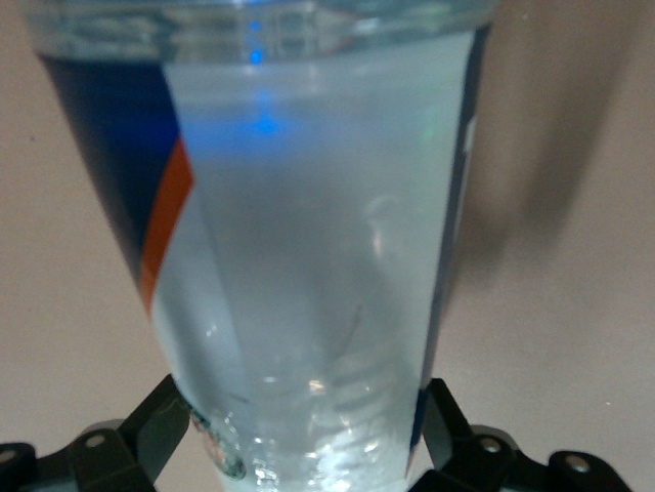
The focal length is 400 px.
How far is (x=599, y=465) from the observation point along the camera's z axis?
0.095 meters

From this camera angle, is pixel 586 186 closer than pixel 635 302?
Yes

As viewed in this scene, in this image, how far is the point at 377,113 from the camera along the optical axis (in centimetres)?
9.4

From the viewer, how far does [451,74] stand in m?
0.104

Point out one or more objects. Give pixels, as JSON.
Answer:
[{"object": "clear container", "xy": [307, 256]}]

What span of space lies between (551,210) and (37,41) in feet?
0.524

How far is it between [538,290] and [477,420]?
3.56 inches

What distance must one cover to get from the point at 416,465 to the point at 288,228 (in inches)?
8.10

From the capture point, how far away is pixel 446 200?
12.1 centimetres

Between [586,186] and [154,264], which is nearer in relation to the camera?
[154,264]

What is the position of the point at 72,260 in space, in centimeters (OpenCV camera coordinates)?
(-9.9, 0.4, 15.1)

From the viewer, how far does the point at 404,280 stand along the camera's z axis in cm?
11.8

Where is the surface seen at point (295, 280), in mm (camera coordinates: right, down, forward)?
(-8, 7, 92)

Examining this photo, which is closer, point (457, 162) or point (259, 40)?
point (259, 40)

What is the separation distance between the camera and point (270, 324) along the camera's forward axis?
9.4 cm

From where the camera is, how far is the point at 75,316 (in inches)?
6.66

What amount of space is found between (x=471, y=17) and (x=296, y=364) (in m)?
0.097

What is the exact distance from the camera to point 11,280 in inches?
6.23
